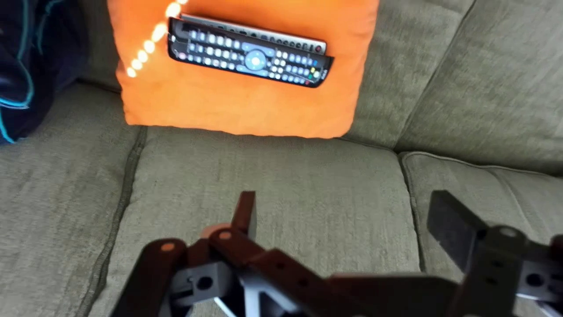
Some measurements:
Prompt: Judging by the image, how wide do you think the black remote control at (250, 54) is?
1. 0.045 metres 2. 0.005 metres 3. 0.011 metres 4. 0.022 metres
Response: 1

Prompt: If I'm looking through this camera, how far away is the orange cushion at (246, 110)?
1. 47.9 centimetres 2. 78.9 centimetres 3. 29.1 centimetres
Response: 1

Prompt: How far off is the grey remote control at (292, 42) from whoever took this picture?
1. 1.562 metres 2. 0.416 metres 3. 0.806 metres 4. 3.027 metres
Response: 2

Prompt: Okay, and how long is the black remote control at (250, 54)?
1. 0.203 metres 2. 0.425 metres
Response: 1

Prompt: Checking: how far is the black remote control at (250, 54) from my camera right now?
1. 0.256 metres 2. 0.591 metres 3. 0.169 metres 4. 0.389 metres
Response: 4

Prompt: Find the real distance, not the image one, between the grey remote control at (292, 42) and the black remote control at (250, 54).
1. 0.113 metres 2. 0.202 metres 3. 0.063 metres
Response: 3

